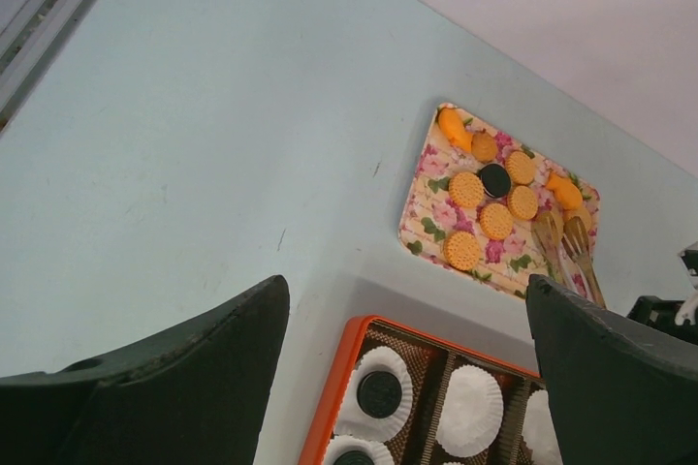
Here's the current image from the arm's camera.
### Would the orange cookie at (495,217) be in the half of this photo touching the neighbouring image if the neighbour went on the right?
yes

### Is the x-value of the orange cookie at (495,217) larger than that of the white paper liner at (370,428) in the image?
yes

